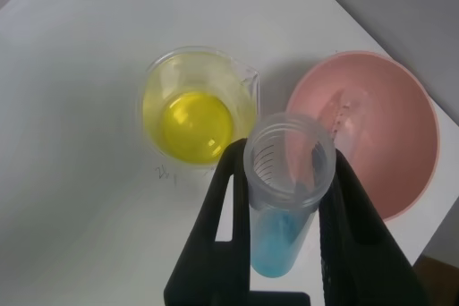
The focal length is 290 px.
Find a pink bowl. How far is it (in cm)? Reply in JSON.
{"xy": [360, 80], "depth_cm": 27.4}
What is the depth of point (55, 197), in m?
0.259
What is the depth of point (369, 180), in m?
0.300
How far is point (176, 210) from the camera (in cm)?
28.1
